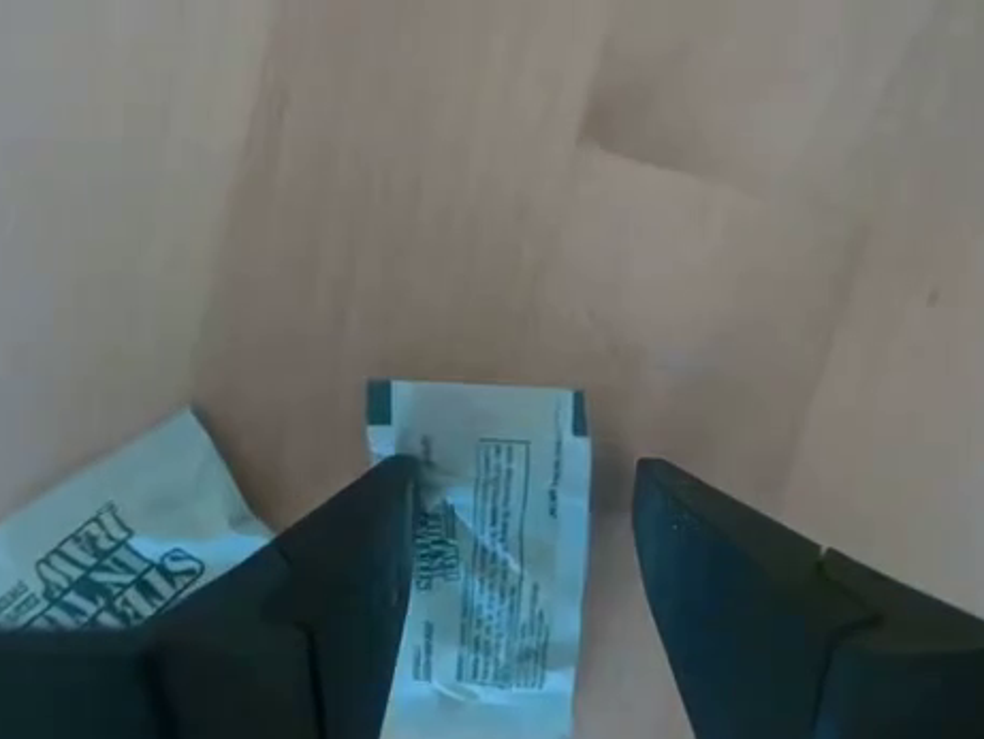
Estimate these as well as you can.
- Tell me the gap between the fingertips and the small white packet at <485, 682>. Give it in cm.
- About 3.1 cm.
